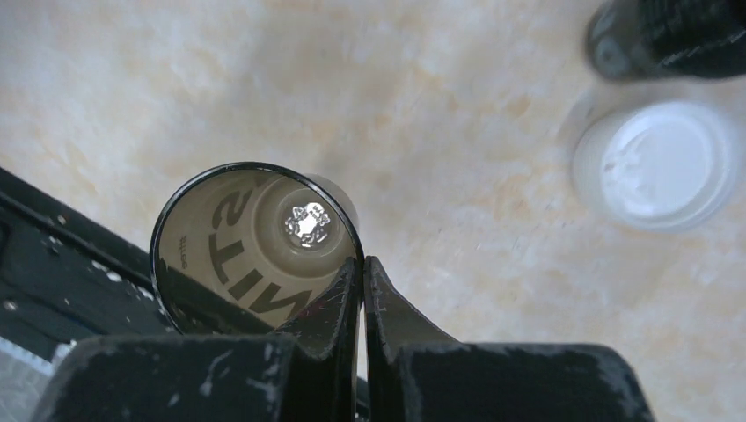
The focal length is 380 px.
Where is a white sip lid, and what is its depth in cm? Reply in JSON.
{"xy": [656, 164], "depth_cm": 27.0}
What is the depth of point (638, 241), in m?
0.32
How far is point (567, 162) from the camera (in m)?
0.31
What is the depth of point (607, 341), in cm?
33.9
